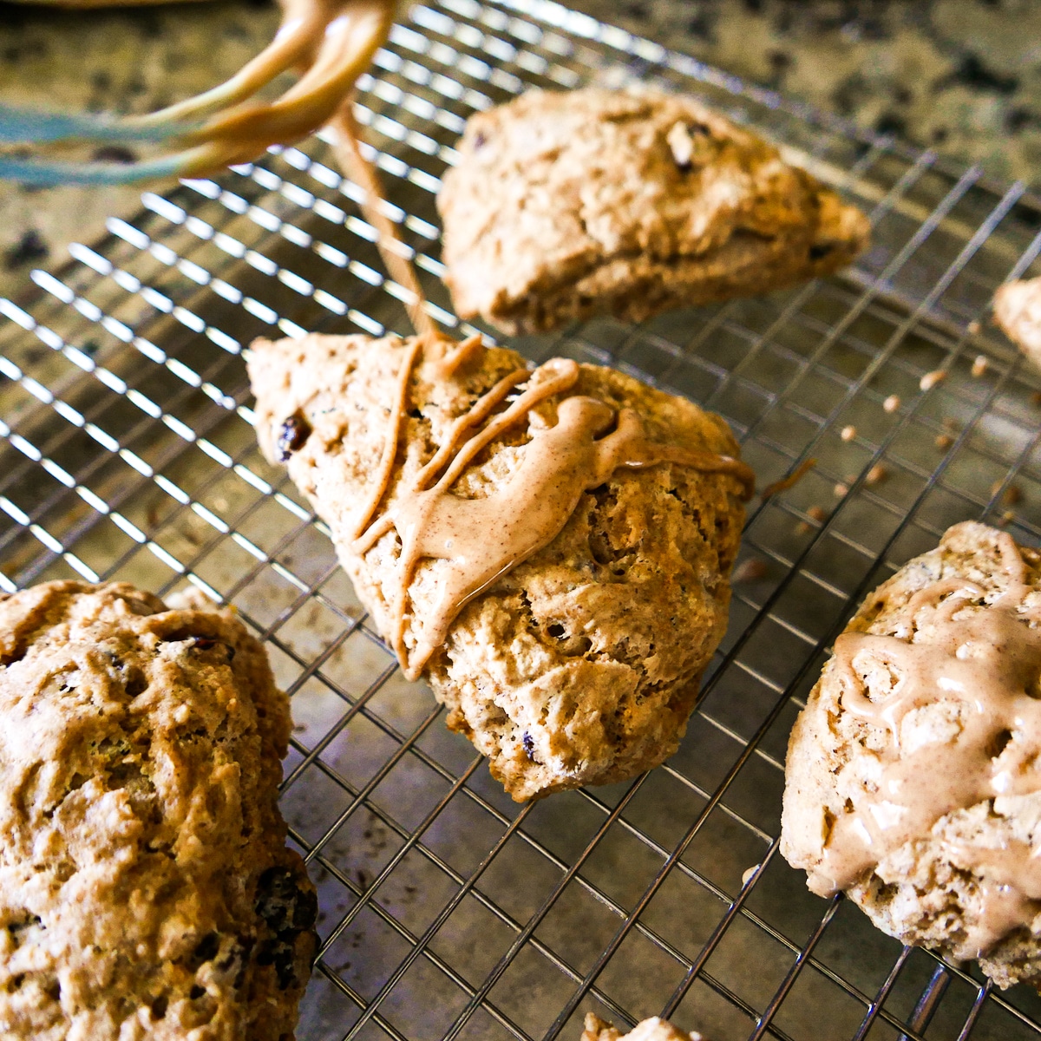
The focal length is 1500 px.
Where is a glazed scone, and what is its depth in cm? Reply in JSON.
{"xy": [569, 598], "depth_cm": 24.0}
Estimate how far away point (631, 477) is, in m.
0.251
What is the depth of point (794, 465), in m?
0.298
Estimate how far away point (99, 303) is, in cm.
32.6
